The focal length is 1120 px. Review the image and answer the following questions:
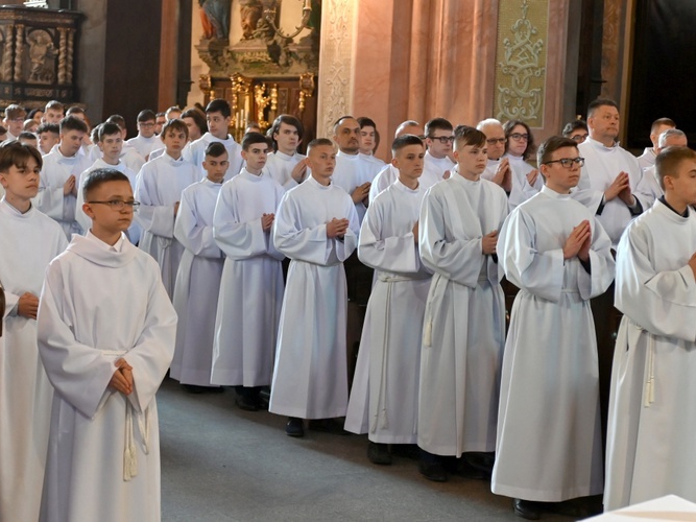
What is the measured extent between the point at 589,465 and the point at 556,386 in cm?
45

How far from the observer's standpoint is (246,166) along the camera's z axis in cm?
871

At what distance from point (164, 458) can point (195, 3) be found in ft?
46.0

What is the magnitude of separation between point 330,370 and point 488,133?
2119mm

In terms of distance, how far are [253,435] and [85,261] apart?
10.5 ft

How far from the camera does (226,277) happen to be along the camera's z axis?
8586 mm

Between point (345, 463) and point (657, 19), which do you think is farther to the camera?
point (657, 19)

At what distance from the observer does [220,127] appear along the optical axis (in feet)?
34.8

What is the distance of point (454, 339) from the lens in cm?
661

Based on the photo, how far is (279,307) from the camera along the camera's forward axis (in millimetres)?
8614

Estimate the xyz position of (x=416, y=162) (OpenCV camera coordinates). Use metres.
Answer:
(0.44, -0.63, 7.13)

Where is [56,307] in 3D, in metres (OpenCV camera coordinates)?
(-1.16, 0.19, 4.50)

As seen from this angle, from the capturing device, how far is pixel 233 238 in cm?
848

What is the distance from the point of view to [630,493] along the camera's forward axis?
533 centimetres

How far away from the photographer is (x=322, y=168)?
7740 millimetres

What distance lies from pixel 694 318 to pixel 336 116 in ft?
25.0

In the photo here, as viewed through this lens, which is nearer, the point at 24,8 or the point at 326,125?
the point at 326,125

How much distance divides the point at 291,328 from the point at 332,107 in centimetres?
521

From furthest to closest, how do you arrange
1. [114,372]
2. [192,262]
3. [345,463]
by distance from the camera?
[192,262], [345,463], [114,372]

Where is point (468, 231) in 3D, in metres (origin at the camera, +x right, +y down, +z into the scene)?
(0.71, -0.18, 6.61)

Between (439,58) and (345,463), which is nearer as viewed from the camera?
(345,463)

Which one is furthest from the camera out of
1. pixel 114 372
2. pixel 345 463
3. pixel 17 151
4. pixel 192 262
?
pixel 192 262

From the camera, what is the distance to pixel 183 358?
353 inches
